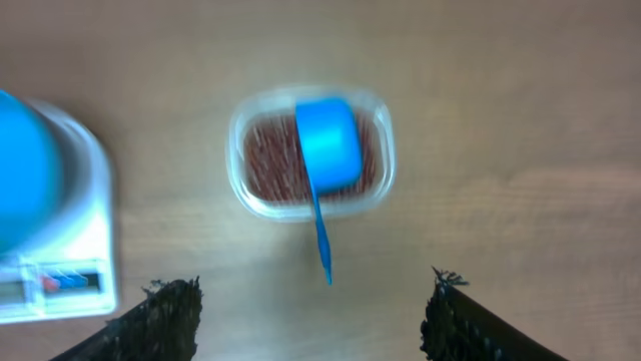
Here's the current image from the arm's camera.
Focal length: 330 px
> Range to pixel (51, 343)?
roughly 34.9 cm
> Find the distance between pixel (141, 112) and pixel (538, 72).
roughly 48.2 cm
> Give the depth of pixel (141, 112) relative to the camera.
roughly 36.4 cm
> How far is pixel (297, 94) from me, looking through this camera?
roughly 37.9 cm
> How far are pixel (51, 343) and pixel (510, 92) from each other?
roughly 60.3 cm
> How long would a straight line from pixel (561, 126) to pixel (297, 94) be?
roughly 33.4 cm
